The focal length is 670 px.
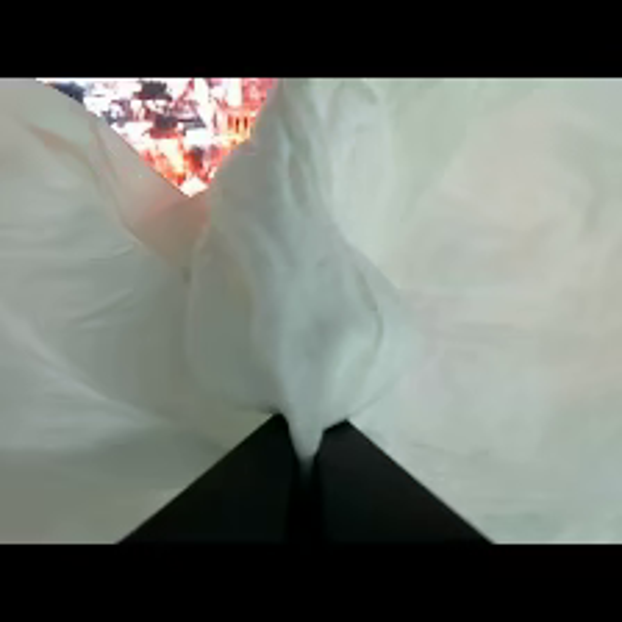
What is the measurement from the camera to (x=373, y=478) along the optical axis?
0.430ft

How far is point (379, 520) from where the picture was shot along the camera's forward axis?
0.12 m

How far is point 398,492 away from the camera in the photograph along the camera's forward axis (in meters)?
0.13
